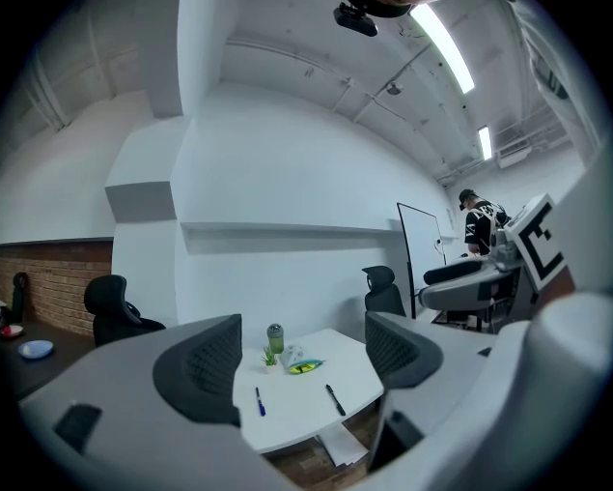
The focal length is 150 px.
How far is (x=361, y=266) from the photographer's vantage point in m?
1.290

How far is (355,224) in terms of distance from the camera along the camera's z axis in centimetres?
113.4

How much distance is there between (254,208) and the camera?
0.813 metres

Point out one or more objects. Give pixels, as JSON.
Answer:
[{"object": "blue pen", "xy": [261, 405]}]

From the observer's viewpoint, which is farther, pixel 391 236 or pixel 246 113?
pixel 391 236

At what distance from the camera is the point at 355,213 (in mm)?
1165

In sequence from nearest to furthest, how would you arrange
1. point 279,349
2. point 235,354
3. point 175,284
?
point 235,354 < point 175,284 < point 279,349

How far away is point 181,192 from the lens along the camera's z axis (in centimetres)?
61.0

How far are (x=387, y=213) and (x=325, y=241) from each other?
2.576ft

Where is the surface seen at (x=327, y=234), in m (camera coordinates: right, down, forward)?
(0.176, -0.092, 1.196)

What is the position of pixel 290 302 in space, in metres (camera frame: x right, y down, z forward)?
(-0.112, 0.386, 0.954)

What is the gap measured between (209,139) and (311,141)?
836 mm

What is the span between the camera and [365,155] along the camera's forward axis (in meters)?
1.486

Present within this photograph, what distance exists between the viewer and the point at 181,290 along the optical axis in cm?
59.7

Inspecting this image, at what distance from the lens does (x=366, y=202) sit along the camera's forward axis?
4.149ft

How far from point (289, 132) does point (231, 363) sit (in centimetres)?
144.9

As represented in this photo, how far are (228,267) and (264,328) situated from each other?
1.486 ft

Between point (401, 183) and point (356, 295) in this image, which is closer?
point (356, 295)
